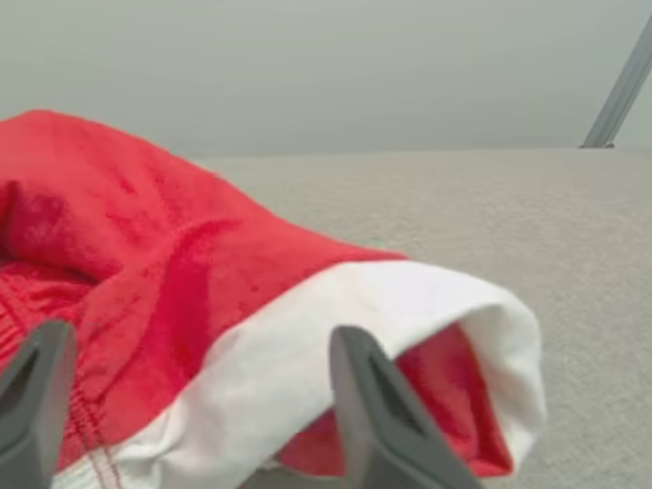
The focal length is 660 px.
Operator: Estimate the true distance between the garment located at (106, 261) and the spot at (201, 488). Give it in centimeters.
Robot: Looks like 5.4 centimeters.
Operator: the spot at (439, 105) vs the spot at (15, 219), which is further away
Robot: It would be the spot at (439, 105).
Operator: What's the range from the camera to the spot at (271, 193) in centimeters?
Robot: About 36.1 centimeters.
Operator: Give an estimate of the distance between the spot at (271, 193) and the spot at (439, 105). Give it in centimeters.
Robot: Estimated: 64.6 centimeters.
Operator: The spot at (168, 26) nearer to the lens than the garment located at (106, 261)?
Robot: Nope.
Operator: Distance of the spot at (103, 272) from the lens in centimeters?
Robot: I'd estimate 14.0 centimeters.
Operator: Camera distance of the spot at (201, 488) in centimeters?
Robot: I'd estimate 13.6 centimeters.
